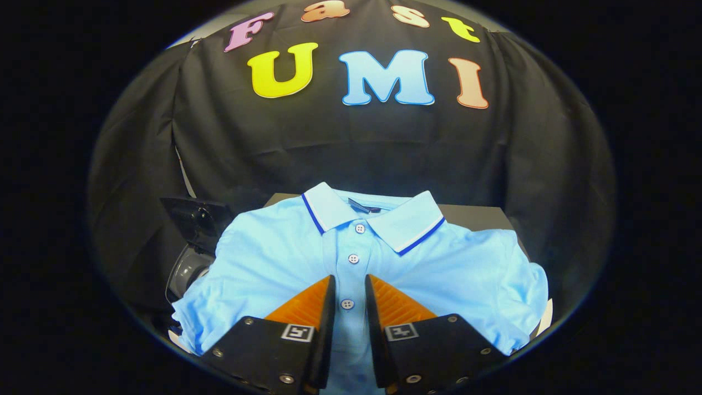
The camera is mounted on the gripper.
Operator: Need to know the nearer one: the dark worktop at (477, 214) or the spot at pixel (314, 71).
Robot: the dark worktop at (477, 214)
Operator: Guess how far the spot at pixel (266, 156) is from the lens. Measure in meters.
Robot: 0.749 m
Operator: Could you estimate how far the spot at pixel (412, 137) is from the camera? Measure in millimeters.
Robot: 664 mm
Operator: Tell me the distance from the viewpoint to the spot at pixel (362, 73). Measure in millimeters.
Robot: 548 mm
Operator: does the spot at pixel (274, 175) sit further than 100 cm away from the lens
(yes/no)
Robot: no
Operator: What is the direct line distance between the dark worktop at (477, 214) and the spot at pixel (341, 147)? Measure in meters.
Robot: 0.630 m
